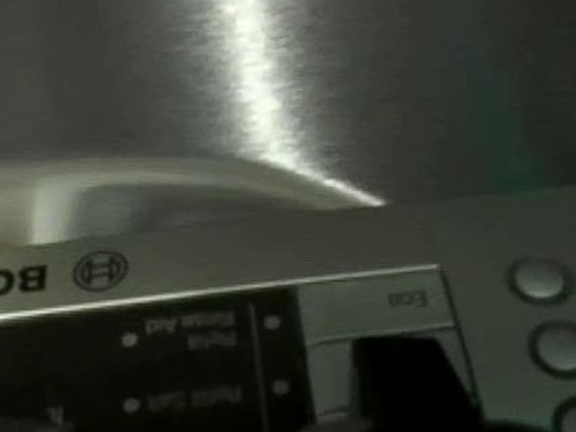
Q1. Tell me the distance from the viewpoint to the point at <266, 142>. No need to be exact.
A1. ~26 centimeters

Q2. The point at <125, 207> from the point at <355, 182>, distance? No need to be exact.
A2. ~6 centimeters

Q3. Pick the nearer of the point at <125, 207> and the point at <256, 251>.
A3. The point at <256, 251>

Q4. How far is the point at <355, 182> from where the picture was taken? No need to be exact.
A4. ~25 centimeters

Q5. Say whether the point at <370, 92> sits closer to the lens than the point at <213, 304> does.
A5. No

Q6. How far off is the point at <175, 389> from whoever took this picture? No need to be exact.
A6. ~19 centimeters

